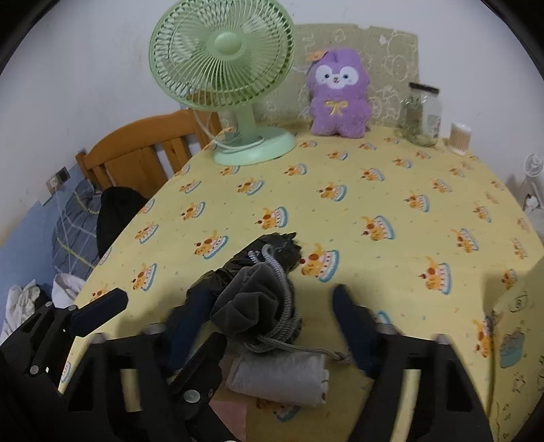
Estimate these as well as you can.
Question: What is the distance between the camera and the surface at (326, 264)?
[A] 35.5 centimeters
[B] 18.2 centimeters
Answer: [B] 18.2 centimeters

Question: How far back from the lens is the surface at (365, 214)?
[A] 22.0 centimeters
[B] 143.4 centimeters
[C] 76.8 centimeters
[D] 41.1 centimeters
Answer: [A] 22.0 centimeters

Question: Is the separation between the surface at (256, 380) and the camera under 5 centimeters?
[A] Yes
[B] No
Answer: [B] No

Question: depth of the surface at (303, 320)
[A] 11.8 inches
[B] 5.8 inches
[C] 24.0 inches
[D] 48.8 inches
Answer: [B] 5.8 inches

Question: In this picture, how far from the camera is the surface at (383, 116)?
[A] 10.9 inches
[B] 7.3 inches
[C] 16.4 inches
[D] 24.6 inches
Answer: [C] 16.4 inches

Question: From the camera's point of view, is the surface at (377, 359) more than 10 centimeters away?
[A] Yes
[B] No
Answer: [B] No

